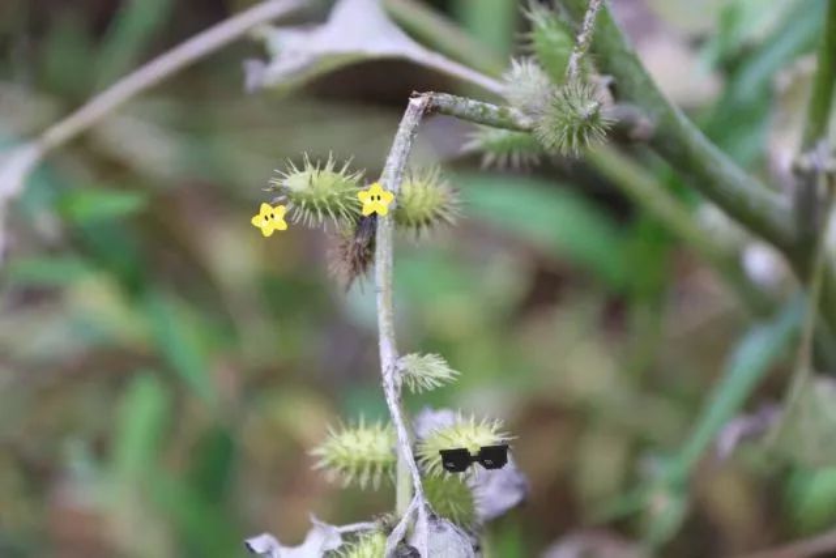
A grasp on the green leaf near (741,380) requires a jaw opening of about eleven millimetres.
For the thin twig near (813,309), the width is three millimetres.
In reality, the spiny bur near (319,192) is fifteen millimetres wide.
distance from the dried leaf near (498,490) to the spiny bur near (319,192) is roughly ninety-four millimetres
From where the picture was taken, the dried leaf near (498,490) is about four hundred forty-five millimetres away.
